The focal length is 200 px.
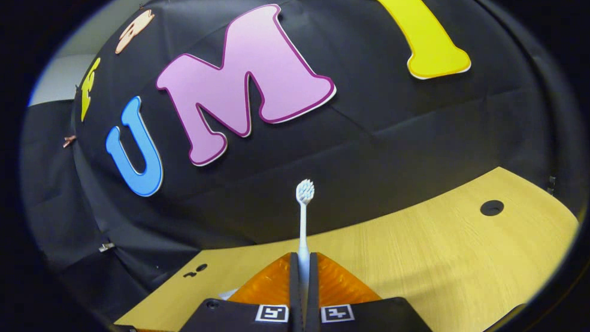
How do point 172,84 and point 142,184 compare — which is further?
point 142,184

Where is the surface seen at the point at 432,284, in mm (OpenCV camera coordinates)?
(193, 191, 165)

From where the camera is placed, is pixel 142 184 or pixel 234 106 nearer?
pixel 234 106

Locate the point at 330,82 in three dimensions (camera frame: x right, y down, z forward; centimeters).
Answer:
(6.1, -16.8, 30.7)

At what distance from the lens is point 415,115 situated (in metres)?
0.297

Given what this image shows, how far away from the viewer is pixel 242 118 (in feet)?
1.176

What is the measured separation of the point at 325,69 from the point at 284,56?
8.0 centimetres

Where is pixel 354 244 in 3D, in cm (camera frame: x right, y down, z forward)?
(12.8, 19.3, 36.7)

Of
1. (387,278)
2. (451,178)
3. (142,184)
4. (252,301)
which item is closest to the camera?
(252,301)

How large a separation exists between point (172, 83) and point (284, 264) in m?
0.476

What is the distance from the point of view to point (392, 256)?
276 millimetres

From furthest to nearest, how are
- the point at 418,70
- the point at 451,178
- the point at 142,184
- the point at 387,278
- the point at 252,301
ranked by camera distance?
the point at 142,184 > the point at 451,178 > the point at 418,70 > the point at 387,278 > the point at 252,301

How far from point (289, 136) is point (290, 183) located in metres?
0.115

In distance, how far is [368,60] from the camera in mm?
275

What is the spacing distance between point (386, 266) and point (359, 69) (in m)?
0.395

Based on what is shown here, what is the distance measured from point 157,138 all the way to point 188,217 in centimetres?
30.0

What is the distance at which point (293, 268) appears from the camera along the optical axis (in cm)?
10.8

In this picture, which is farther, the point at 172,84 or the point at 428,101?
the point at 172,84

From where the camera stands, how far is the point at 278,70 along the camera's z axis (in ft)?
1.023

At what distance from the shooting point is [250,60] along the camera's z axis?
0.310 metres

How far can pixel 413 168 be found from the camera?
0.342 meters

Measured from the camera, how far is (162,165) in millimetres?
443

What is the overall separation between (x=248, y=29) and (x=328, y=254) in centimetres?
56.7
